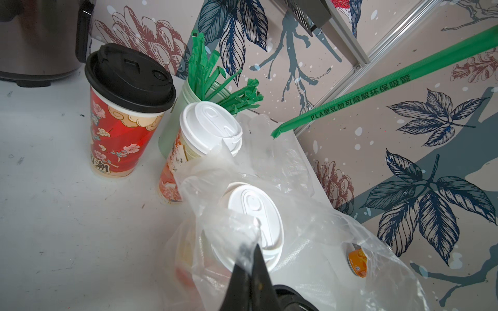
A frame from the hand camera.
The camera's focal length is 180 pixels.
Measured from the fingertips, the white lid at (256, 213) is 83mm away.
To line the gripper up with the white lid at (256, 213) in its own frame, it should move 8mm right and 44mm down.
